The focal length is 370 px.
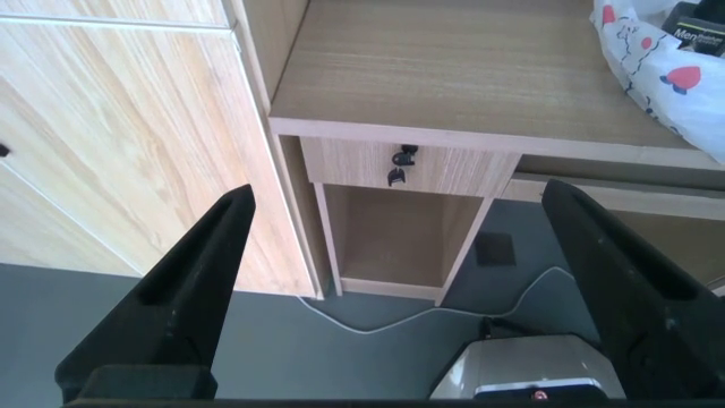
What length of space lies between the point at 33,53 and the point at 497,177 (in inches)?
22.76

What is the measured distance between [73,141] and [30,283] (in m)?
0.879

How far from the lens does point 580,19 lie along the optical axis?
57.6cm

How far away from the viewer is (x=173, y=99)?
0.450m

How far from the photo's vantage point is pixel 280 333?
1026mm

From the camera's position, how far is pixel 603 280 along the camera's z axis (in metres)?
0.101

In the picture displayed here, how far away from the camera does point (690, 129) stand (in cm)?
39.7

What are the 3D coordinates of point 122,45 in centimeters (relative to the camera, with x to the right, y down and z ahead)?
(-25.2, -17.4, 39.4)

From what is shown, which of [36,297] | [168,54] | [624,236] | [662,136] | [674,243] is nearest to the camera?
[624,236]

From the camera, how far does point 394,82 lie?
0.491 meters

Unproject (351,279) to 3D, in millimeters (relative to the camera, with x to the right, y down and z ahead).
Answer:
(-30, 172, 974)

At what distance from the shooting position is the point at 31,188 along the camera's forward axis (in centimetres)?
66.5

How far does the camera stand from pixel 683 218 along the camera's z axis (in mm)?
849

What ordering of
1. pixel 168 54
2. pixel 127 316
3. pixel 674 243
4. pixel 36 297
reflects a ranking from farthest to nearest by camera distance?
pixel 36 297 → pixel 674 243 → pixel 168 54 → pixel 127 316

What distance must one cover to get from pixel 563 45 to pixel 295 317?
875mm

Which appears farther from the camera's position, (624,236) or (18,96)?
(18,96)

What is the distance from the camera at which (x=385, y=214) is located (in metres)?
1.072

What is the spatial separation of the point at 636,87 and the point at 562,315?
796 millimetres

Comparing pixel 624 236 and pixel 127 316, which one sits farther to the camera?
pixel 624 236

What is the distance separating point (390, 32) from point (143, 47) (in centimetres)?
32.5

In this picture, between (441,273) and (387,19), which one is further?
(441,273)

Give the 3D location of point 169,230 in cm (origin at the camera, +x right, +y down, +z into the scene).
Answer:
(-37.8, 3.6, 73.5)

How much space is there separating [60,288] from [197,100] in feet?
3.374
